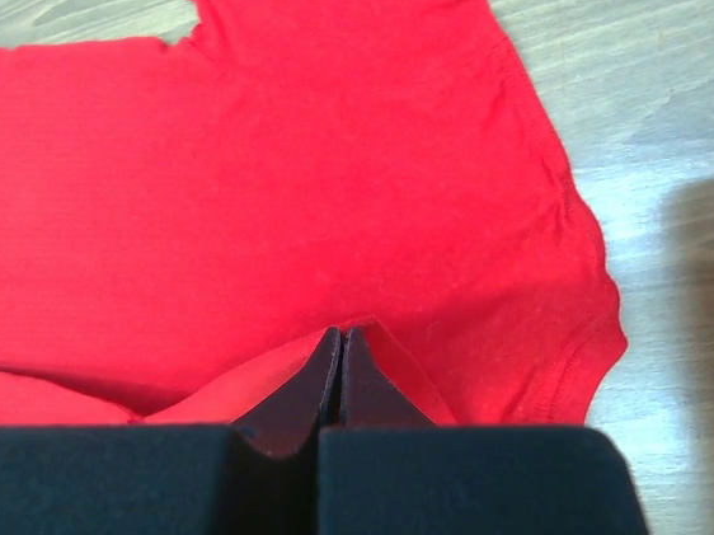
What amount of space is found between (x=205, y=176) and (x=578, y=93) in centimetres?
22.9

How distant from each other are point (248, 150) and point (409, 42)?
0.386 ft

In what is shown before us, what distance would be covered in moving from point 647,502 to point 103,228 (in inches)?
14.94

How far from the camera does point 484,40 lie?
26.8cm

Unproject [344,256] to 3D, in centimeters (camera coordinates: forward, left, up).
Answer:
(30.0, 0.7, 0.7)

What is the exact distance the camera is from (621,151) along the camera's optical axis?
250mm

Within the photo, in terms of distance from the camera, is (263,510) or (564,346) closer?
(263,510)

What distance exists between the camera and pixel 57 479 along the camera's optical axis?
32 millimetres

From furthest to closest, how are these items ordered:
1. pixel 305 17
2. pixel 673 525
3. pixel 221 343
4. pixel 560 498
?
pixel 221 343 > pixel 305 17 > pixel 673 525 > pixel 560 498

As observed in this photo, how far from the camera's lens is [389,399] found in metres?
0.090

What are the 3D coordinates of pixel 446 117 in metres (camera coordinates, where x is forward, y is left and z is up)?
(0.277, -0.050, 0.083)

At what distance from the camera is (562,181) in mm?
257

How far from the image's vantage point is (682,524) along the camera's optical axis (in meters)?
0.248

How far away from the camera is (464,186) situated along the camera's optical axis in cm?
27.5

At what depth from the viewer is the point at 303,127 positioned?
1.002ft

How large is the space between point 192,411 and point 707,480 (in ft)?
0.932

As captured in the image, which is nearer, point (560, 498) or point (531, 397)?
point (560, 498)

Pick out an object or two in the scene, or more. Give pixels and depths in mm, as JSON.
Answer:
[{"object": "sleeve", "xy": [564, 295], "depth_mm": 259}]
